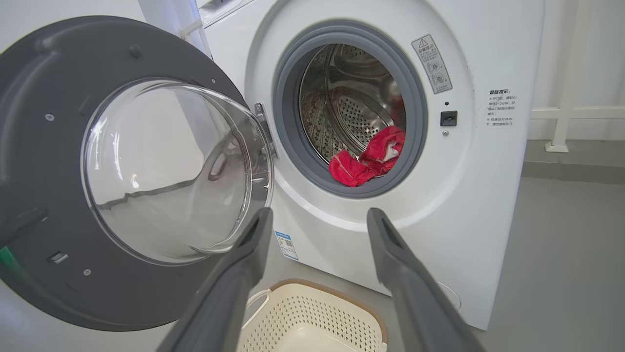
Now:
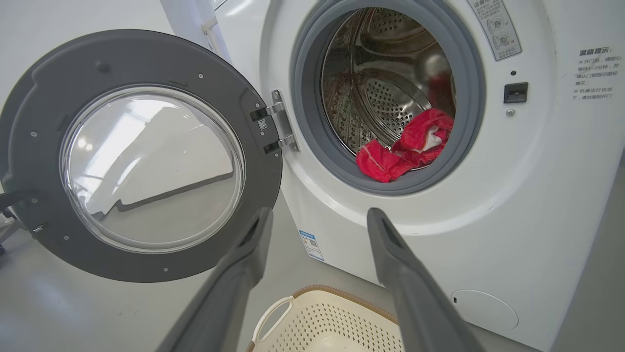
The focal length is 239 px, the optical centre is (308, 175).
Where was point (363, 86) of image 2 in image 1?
[336, 102]
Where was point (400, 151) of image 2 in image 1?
[366, 160]
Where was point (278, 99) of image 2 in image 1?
[260, 111]
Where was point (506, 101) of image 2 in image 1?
[442, 124]
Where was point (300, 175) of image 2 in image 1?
[278, 179]
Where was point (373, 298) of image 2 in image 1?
[342, 292]
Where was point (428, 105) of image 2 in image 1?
[391, 122]
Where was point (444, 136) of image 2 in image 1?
[400, 150]
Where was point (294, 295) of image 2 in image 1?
[271, 288]
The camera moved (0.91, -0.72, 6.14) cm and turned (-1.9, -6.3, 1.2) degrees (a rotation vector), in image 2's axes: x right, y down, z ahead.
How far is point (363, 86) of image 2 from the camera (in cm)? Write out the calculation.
Match in image 1: (336, 102)
Lens distortion: small
Without the rotation = (336, 102) rotated by (1.9, 6.3, -1.2) degrees = (362, 91)
Parallax in y = 91 - 86 = 5 px, too small to triangulate
Depth by eye: about 69.8 cm
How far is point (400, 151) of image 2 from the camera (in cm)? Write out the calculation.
Match in image 1: (366, 160)
Lens distortion: small
Without the rotation = (366, 160) rotated by (1.9, 6.3, -1.2) degrees = (394, 150)
Parallax in x = 394 - 400 = -6 px, too small to triangulate
Depth by eye: about 49.8 cm
